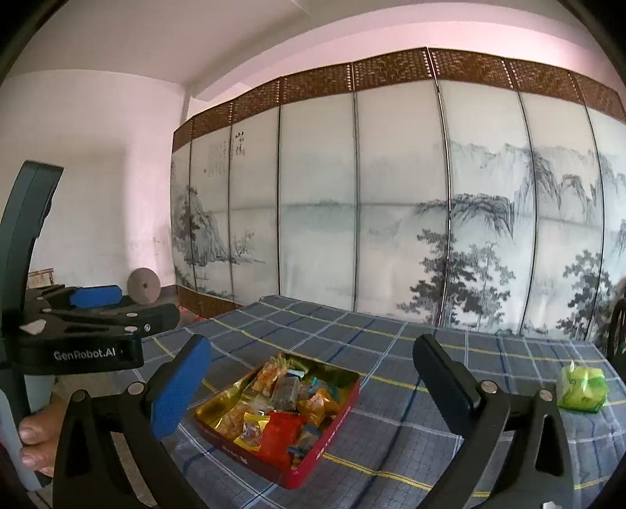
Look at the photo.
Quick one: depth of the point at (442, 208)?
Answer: 103.6 centimetres
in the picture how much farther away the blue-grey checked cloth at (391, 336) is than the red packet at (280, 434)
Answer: 36.5 centimetres
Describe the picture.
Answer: A wrist or hand-held gripper camera looks over a checked cloth with a box of colourful packets and a separate green packet, in front of a painted landscape screen.
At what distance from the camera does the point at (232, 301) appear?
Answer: 196.1 centimetres
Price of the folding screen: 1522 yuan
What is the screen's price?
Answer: The screen's price is 1522 yuan.
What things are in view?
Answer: A box of wrapped snacks, a green packet, a checked cloth, a folding screen, black gripper parts and part of a hand are in view.
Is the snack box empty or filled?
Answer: It is filled with wrapped packets.
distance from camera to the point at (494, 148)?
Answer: 83.7 centimetres
